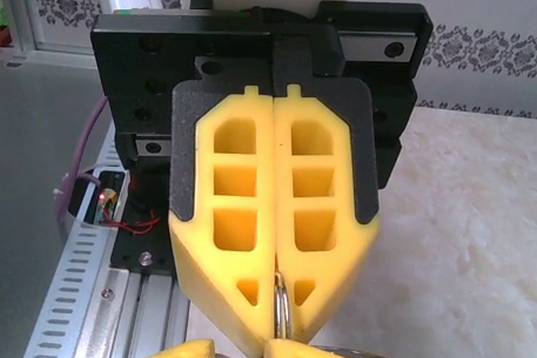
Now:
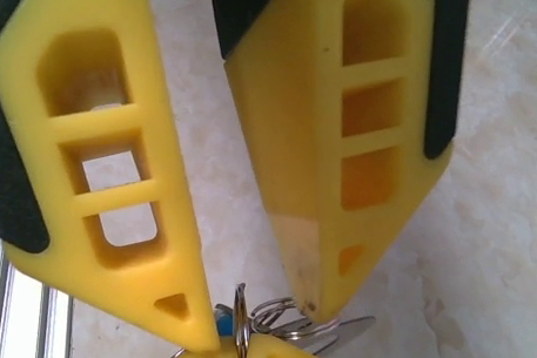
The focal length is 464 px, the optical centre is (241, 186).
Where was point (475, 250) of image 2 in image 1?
out of view
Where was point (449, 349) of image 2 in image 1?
out of view
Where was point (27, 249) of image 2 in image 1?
moved
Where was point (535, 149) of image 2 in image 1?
out of view
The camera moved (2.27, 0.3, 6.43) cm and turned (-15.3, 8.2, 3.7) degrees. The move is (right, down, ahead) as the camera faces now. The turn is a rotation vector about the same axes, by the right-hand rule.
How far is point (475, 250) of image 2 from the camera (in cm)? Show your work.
Same point in image 1: out of view, so can't triangulate
Depth ≈ 40.0 cm
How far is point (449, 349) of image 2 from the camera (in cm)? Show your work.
Same point in image 1: out of view, so can't triangulate
Depth ≈ 34.9 cm
